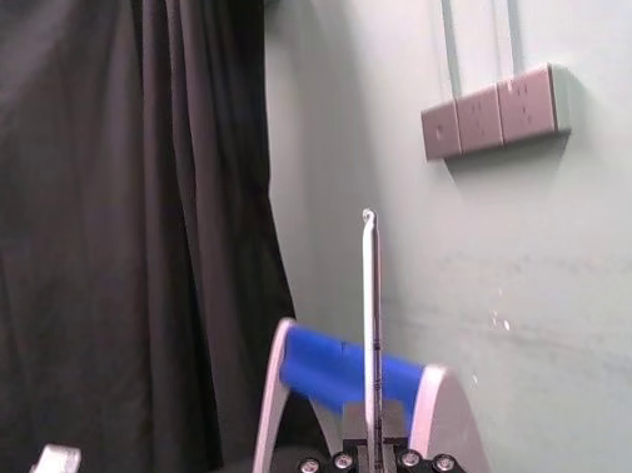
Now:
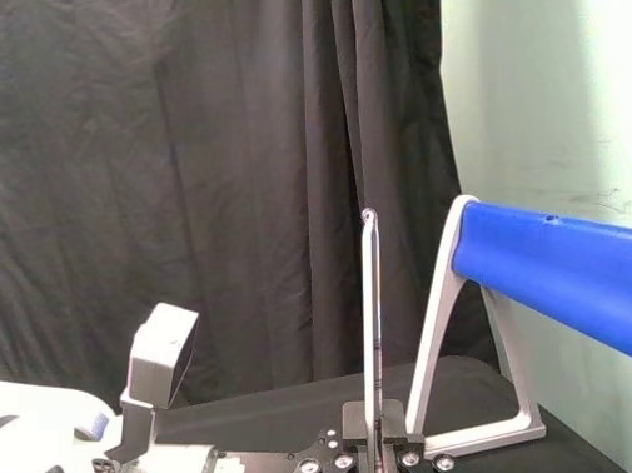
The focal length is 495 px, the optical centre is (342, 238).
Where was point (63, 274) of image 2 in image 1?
out of view
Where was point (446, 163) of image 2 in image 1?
[276, 272]
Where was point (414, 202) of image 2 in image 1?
[250, 308]
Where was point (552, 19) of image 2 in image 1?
[355, 160]
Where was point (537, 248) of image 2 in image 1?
[336, 367]
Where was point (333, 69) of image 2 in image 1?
[173, 190]
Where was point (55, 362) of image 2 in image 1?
out of view
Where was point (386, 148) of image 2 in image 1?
[223, 263]
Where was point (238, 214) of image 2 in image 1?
[72, 324]
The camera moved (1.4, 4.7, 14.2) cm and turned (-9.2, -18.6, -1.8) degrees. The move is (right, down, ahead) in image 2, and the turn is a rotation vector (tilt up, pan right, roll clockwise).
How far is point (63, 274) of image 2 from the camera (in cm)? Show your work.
In image 1: out of view, so can't triangulate
Estimated depth ≈ 128.1 cm
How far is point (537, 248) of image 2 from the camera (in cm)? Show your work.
In image 1: (336, 367)
Lens distortion: small
Corrected for the turn = (336, 367) rotated by (9.2, 18.6, 1.8) degrees = (497, 291)
Disparity in y = 291 − 248 = 43 px
Pixels from centre = 291 − 238 = 53 px
Depth = (focal length × move down − pixels from centre × move ahead) ÷ disparity = (495 × 4.7 − 53 × 14.2) ÷ 43 = (2326.5 − 752.6) ÷ 43 = 1573.9 ÷ 43 = 36.6 cm
